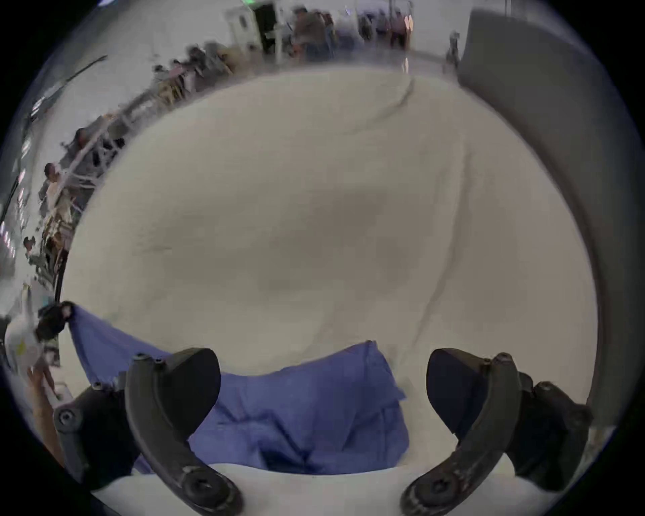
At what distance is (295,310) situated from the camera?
0.602 ft

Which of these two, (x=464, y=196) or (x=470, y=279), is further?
(x=464, y=196)

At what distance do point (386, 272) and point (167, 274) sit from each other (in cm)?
28.8

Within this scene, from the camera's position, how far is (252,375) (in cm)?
16.5

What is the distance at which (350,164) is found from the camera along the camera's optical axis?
249 mm

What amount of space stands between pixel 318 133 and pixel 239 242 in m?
0.23

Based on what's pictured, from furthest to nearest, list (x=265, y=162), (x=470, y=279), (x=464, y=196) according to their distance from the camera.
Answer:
1. (x=265, y=162)
2. (x=464, y=196)
3. (x=470, y=279)

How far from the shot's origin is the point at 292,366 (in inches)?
6.54

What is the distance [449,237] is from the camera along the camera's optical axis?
19.4cm

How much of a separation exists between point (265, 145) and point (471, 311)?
0.39 m

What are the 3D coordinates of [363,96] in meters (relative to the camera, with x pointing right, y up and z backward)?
(0.098, 0.386, -0.343)

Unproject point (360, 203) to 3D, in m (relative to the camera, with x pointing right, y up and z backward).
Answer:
(0.047, 0.066, -0.222)

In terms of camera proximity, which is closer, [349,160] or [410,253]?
[410,253]

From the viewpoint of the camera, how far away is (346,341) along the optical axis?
16.8cm

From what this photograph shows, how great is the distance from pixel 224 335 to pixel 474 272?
0.29 m

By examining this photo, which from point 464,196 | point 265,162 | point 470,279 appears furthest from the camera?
point 265,162

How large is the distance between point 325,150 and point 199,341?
31.4 centimetres

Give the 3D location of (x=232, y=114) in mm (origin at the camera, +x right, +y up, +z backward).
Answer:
(-237, 378, -372)

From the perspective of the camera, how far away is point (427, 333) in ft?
0.53

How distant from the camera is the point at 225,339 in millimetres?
178

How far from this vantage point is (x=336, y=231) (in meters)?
0.21

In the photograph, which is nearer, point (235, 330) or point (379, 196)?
point (235, 330)

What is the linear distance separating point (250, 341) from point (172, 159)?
0.47 metres
